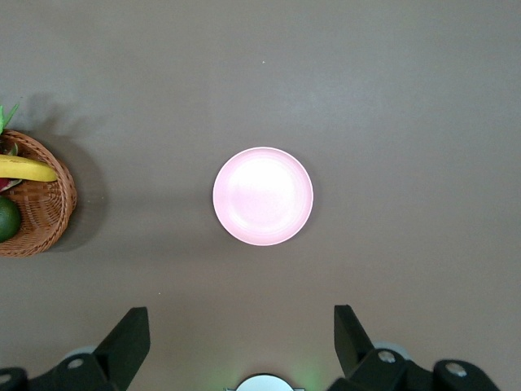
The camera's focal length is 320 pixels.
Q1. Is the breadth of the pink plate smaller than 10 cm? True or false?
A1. False

